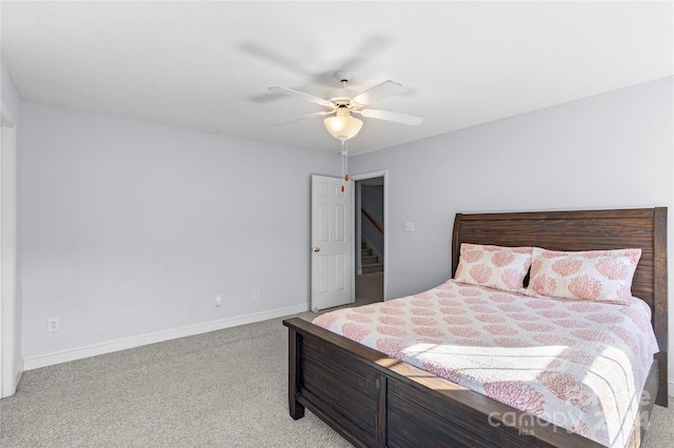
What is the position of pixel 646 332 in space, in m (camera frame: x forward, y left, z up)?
(2.27, -2.01, -0.71)

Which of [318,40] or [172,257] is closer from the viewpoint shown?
[318,40]

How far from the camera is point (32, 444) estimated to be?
2.02 metres

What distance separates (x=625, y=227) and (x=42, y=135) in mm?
4943

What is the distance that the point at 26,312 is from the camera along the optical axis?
9.96ft

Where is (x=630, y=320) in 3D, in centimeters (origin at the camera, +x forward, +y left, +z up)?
(215, -180, -59)

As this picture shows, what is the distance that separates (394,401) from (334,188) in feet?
12.5

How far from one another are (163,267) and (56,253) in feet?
3.04

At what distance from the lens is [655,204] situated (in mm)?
2635

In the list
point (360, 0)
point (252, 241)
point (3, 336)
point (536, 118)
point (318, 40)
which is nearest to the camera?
point (360, 0)

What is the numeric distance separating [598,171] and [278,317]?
12.6 ft

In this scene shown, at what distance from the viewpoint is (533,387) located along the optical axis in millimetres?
1322

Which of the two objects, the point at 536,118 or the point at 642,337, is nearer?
the point at 642,337

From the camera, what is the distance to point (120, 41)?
6.76ft

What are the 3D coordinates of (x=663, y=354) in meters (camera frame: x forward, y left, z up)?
(2.53, -2.36, -0.95)

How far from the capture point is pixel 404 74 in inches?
98.8

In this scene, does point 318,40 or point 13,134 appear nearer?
point 318,40

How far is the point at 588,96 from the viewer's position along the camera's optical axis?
2953 millimetres

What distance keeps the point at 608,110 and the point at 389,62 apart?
1.96 metres

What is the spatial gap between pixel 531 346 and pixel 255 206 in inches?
139

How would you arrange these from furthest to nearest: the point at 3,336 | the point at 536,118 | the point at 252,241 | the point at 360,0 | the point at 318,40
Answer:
the point at 252,241
the point at 536,118
the point at 3,336
the point at 318,40
the point at 360,0

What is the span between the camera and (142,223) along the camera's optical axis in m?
3.65

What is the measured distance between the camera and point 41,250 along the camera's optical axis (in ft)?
10.2
